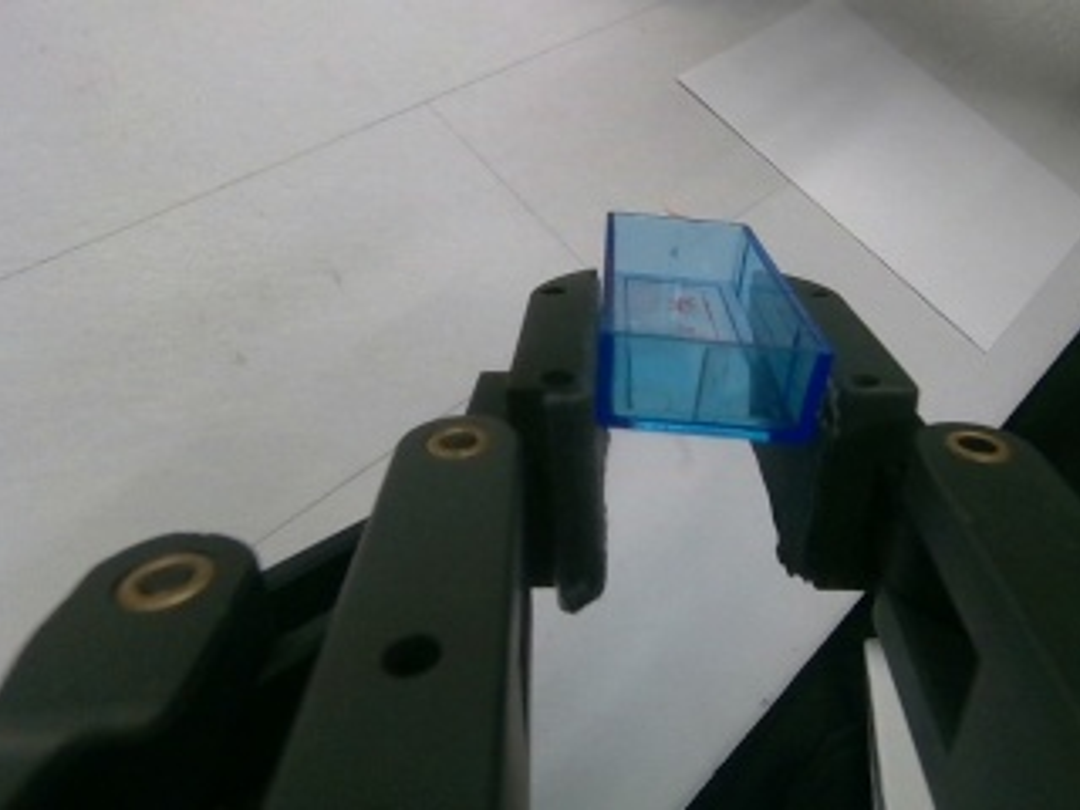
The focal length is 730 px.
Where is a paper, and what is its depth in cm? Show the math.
Pixel: (946, 200)
Endpoints: (755, 42), (1040, 280)
Apparent size = √((1040 − 755)² + (280 − 42)²) = 371 px
True size ≈ 14.3 cm
Depth = focal length × true size ÷ apparent size = 730 × 14.3 ÷ 371 = 28.1 cm
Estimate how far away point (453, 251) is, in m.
0.212
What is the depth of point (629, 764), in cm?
16.2
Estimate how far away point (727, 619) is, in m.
0.182
